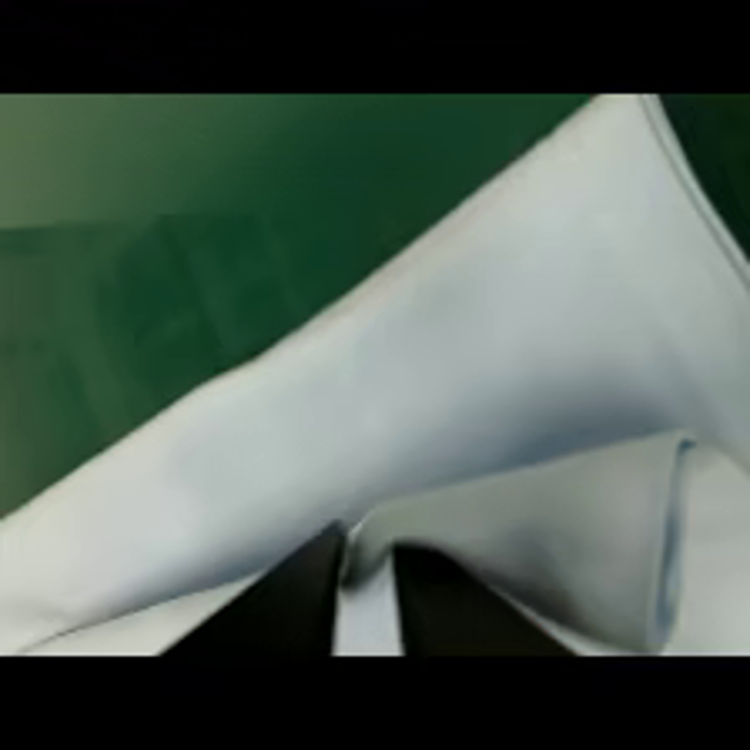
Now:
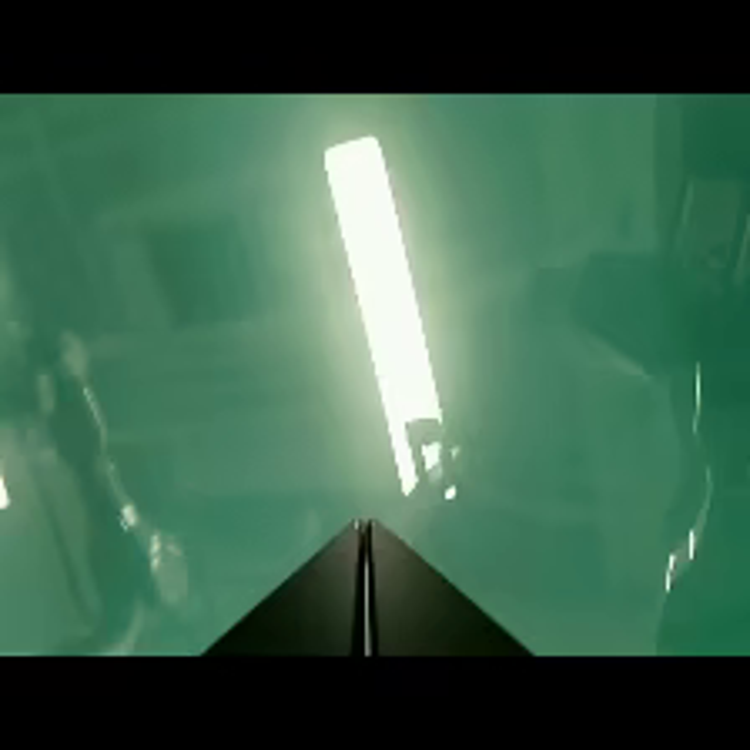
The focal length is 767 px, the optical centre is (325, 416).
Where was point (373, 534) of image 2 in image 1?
on the gripper
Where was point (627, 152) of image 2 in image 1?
out of view
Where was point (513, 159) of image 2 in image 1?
out of view
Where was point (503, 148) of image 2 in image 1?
out of view
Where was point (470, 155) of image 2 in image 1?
out of view
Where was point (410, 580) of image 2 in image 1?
on the gripper
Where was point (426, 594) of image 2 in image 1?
on the gripper
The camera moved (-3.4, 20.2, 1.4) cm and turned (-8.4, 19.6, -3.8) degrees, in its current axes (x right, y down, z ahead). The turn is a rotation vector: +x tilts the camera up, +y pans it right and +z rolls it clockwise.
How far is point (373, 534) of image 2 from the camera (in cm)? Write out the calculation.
In image 1: it moves with the camera, so can't triangulate
Estimated depth ≈ 15.4 cm
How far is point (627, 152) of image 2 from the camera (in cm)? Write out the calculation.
In image 1: out of view, so can't triangulate
Estimated depth ≈ 23.9 cm
